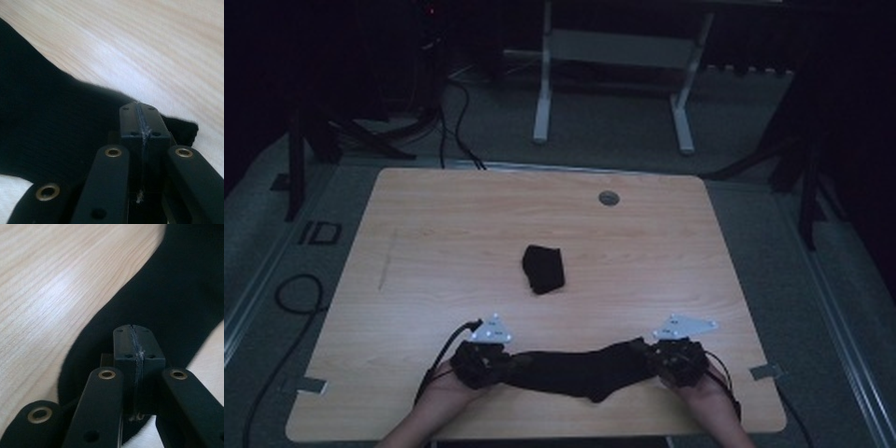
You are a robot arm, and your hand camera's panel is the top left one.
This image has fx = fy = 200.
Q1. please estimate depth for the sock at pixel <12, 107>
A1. About 13.4 cm

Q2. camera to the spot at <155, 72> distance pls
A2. About 15.3 cm

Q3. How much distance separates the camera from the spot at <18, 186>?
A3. About 10.8 cm

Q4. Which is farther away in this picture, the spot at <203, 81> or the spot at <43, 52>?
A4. The spot at <43, 52>

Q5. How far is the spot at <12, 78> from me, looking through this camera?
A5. About 15.2 cm

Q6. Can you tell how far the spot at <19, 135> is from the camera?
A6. About 12.0 cm

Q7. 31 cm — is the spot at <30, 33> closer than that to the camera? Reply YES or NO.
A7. YES

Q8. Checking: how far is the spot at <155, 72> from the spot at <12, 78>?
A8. About 10.7 cm

